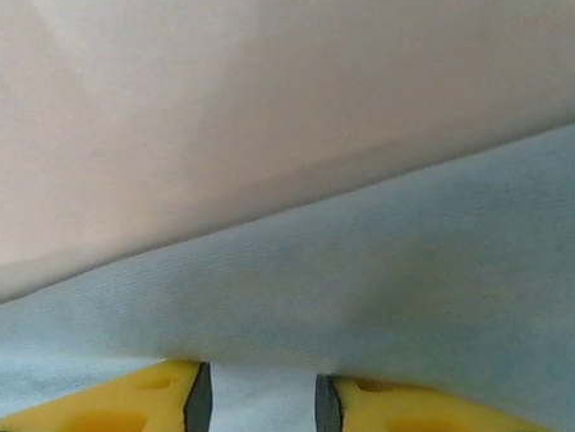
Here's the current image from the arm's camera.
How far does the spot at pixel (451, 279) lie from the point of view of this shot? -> 75 mm
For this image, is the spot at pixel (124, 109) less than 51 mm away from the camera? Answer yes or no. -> no
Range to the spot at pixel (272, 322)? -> 84 mm
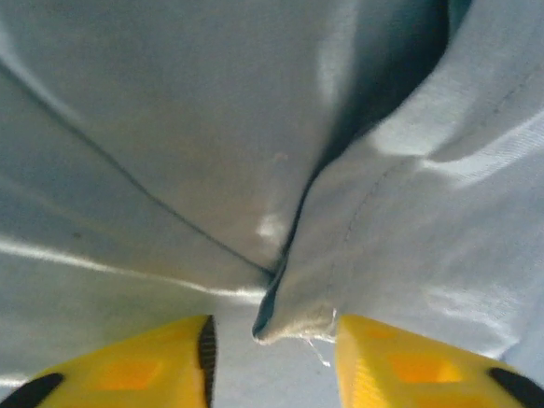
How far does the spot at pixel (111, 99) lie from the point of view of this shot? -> 60 mm
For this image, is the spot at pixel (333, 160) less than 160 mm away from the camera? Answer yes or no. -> yes
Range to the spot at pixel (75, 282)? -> 81 mm
